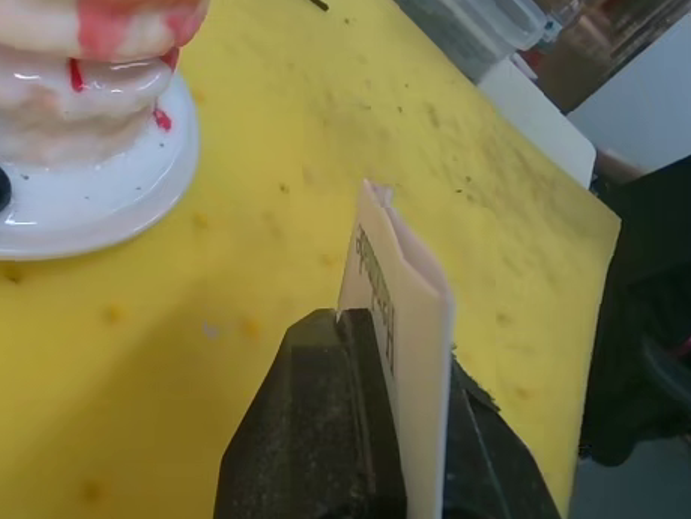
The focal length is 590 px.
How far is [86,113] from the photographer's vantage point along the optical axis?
0.122m

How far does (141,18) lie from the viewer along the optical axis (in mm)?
115

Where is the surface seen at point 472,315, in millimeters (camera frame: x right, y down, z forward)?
(50, 22, 237)

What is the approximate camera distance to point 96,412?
0.381 feet

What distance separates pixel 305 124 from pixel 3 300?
5.89 inches

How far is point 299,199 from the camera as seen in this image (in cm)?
20.7

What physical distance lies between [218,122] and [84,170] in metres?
0.076

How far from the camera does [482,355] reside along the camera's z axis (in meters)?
0.224

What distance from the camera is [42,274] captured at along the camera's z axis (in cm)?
12.7

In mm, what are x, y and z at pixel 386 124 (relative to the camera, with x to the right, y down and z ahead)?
(20, -66, 294)

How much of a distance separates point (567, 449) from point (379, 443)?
187 mm

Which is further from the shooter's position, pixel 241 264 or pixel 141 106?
pixel 241 264

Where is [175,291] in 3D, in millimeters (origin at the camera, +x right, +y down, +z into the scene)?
(-43, 8, 148)

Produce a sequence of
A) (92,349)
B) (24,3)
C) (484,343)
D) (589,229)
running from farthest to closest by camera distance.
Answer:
(589,229) > (484,343) > (92,349) > (24,3)

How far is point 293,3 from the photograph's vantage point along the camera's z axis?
1.011 ft

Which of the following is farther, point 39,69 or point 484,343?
point 484,343

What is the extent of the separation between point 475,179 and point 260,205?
166mm

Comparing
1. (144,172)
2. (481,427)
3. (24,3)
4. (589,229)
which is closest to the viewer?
(481,427)

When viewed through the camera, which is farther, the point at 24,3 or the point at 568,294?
the point at 568,294

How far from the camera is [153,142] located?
155 millimetres

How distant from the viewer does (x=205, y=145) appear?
0.191 m

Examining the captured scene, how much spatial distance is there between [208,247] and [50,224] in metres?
0.050

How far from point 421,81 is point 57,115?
27.7 cm
